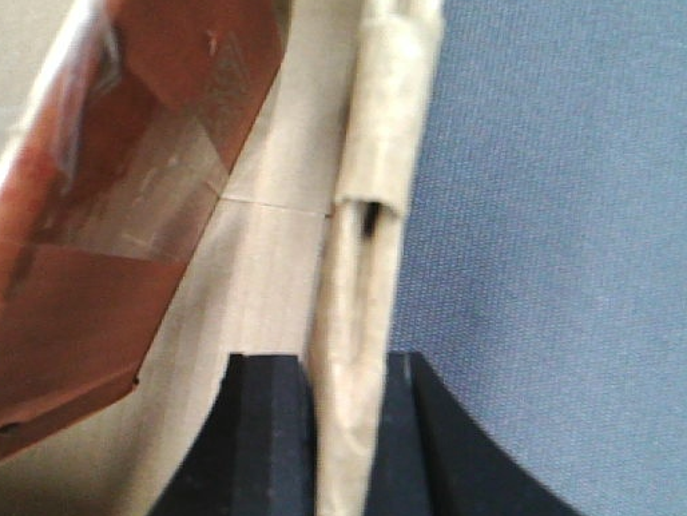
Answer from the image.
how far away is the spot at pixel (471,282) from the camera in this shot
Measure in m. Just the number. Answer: 0.271
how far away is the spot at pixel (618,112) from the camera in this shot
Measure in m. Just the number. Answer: 0.275
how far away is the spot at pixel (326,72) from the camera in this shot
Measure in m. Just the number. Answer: 0.276
